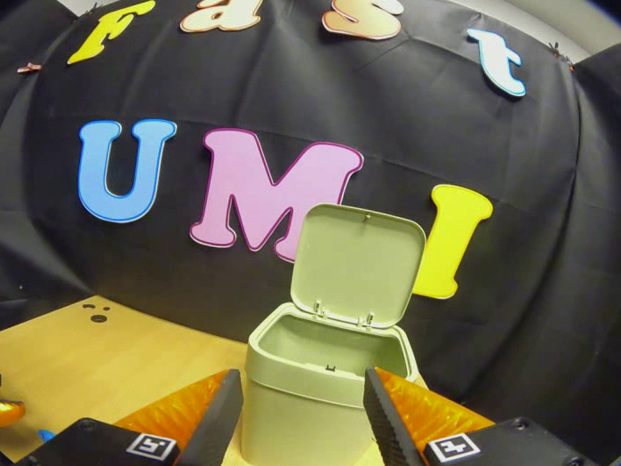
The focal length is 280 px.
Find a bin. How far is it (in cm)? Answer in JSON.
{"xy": [329, 334], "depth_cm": 46.7}
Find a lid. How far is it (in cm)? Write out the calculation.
Pixel: (361, 245)
Opposite edges: (296, 252), (415, 279)
Size in the image = sqrt((415 - 296)**2 + (279 - 252)**2) = 122 px
Physical size ~ 19.1 cm
Depth = focal length * physical size / size in the image = 280 * 19.1 / 122 = 43.8 cm
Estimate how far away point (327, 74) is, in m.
0.503
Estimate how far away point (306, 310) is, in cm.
46.4
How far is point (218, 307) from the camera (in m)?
0.721
